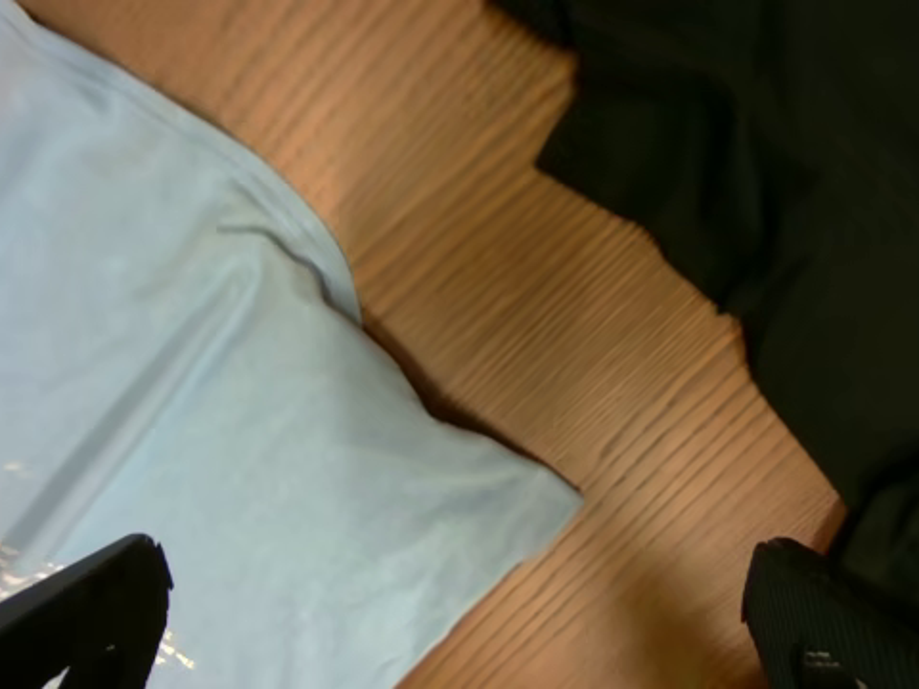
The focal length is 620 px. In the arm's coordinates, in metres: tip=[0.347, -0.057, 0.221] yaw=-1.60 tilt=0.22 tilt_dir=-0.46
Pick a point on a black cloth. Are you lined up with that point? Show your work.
Black cloth: pixel (829, 140)
Spot straight below the gripper: (417, 308)
Gap right in the image ≈ 0.200 m
Gap up in the image ≈ 0.083 m
Image right, in the arm's axes = (cos(yaw), sin(yaw)) = (cos(-1.60), sin(-1.60)) = (-0.029, -1.000)
Image up, in the arm's axes = (-sin(yaw), cos(yaw)) = (1.000, -0.029)
Move = gap right × image right + gap up × image up = 0.200 × (-0.029, -1.000) + 0.083 × (1.000, -0.029) = (0.077, -0.202) m
New position = tip + move = (0.347, -0.057) + (0.077, -0.202) = (0.424, -0.259) m
Length of the move = √(0.077² + (-0.202)²) = 0.216 m
Lined up (within 0.02 m)? 0.216 ≥ 0.02, so no
